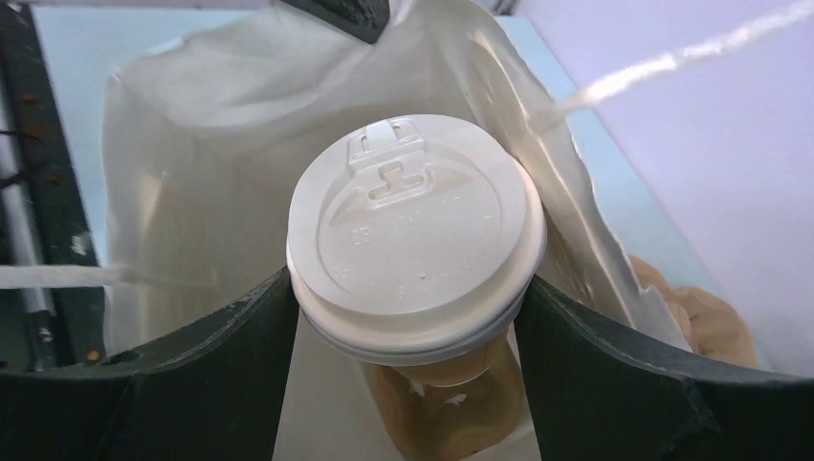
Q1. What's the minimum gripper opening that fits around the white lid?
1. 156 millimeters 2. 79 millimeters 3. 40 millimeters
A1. 2

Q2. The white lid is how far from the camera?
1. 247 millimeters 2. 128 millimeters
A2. 2

